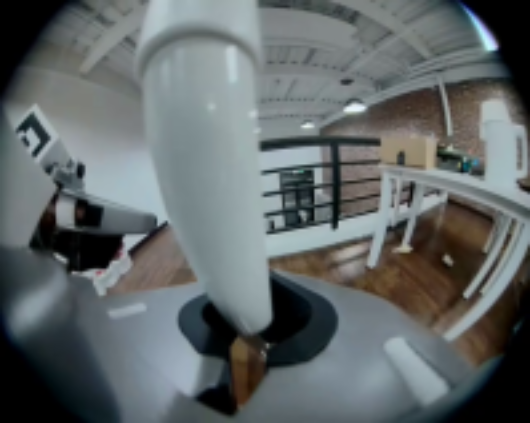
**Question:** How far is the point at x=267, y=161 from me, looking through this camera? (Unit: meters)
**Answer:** 5.65 m from the camera.

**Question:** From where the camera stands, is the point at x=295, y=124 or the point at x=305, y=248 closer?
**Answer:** The point at x=305, y=248 is nearer the lens.

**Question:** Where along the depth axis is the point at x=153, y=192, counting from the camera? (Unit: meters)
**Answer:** It's about 2.00 m away.

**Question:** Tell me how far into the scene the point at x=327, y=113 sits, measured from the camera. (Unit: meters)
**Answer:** About 4.51 m from the camera.

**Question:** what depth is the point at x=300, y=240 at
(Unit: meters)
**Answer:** It's roughly 1.11 m from the lens.

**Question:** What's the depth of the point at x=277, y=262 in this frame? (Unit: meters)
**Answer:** The depth is 1.03 m.

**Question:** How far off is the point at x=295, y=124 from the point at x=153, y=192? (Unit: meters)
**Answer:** Looks like 6.13 m.

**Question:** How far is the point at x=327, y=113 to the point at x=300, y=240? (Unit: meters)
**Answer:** Estimated: 6.35 m.

